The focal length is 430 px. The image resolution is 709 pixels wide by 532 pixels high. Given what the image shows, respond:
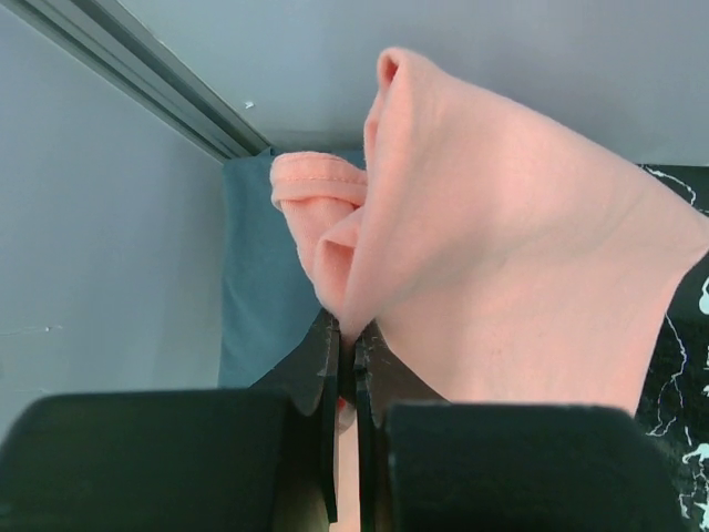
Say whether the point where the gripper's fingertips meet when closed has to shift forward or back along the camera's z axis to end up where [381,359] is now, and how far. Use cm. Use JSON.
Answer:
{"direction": "back", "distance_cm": 4.8}

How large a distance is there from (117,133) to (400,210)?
0.24 metres

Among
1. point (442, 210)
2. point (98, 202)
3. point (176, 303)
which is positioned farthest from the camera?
point (176, 303)

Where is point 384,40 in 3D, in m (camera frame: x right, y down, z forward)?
(0.016, -0.126, 0.235)

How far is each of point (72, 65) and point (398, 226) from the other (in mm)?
236

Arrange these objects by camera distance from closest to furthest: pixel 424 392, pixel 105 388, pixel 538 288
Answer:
pixel 424 392
pixel 538 288
pixel 105 388

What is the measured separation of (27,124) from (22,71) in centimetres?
2.6

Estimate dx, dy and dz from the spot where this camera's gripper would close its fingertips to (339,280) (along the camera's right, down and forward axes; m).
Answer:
(-0.003, -0.016, -0.029)

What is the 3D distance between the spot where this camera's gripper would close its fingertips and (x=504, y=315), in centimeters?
6.0

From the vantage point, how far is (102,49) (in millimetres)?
246

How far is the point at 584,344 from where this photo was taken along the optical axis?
0.615ft

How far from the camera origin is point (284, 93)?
310 millimetres

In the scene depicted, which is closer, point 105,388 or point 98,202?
point 98,202

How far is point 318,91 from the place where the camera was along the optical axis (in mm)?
299

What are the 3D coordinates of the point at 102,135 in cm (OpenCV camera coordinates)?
(-15.8, -8.4, 26.7)

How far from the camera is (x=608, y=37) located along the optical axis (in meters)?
0.20

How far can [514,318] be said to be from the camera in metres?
0.17

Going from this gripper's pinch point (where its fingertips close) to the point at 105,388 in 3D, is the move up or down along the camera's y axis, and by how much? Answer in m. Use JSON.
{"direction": "down", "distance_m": 0.061}

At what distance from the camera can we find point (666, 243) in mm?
178

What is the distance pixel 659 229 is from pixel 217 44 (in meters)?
0.26

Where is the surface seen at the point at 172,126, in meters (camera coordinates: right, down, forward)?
(-0.137, -0.106, 0.319)

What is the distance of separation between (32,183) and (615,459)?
0.28 m

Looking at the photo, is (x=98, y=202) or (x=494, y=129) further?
(x=98, y=202)

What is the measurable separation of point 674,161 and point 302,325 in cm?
29.8

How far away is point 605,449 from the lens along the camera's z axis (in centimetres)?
3.2

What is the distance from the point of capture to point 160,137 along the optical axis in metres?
0.31

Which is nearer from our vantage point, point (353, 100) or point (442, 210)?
point (442, 210)
